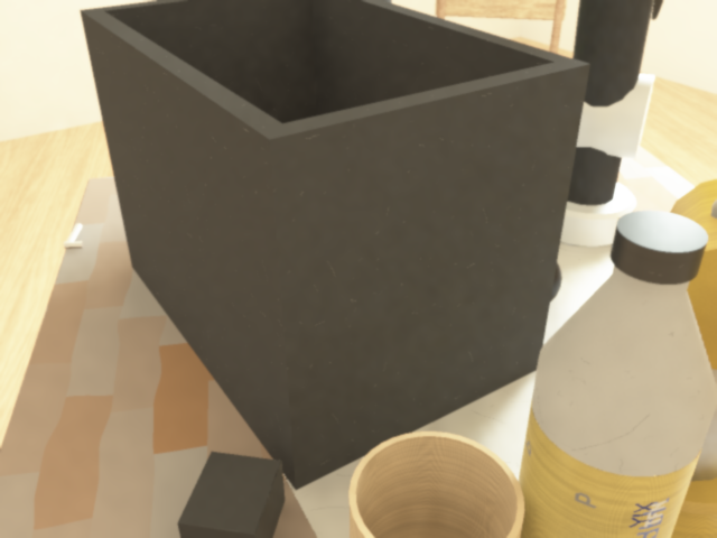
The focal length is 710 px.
the bottle at (622, 395) camera range: 25.5cm
the spot at (259, 480) observed depth: 38.6cm
distance from camera to the block at (234, 499): 37.5cm
camera-to-spot at (208, 475) distance: 38.8cm
the spot at (642, 447) z distance from camera: 25.8cm
camera-to-spot at (680, 336) distance: 25.3cm
lens-to-spot at (456, 188) distance: 38.3cm
deeper object, the spot at (322, 205) vs the spot at (667, 504): The spot at (322, 205)
